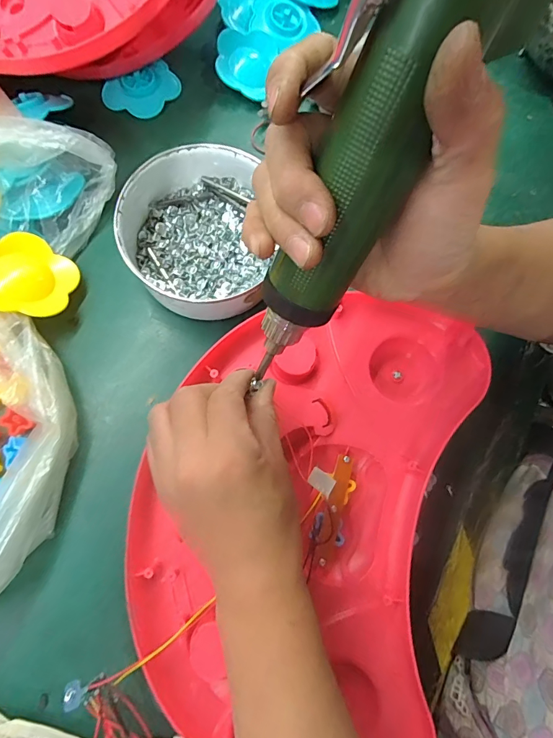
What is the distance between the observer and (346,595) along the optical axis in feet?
0.89

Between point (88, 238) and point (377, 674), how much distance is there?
0.42m

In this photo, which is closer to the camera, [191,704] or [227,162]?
[191,704]

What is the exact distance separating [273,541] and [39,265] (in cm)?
30.0

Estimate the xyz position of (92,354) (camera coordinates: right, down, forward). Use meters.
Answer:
(-0.162, -0.012, 0.340)

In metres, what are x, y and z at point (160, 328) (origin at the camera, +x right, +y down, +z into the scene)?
(-0.105, -0.036, 0.351)

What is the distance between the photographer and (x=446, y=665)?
29.3 cm

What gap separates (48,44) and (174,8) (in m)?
0.13

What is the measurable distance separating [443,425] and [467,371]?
1.94 inches

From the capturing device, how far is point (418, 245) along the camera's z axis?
18.2 centimetres

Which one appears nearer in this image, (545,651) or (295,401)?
(545,651)

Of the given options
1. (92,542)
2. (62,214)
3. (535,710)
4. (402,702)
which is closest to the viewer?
(535,710)

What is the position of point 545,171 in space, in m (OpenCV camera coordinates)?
(0.281, -0.206, 0.418)

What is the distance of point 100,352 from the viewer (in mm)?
341

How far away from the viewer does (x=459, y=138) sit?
0.13 meters

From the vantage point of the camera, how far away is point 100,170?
35.3 cm

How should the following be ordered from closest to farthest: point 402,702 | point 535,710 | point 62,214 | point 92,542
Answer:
point 535,710, point 402,702, point 92,542, point 62,214

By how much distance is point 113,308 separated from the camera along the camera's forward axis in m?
0.35

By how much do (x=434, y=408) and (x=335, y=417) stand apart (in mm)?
75

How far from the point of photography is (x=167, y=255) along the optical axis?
358mm

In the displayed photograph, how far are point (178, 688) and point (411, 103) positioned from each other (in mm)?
340

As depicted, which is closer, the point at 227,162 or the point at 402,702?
the point at 402,702

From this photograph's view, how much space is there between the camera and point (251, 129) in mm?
417
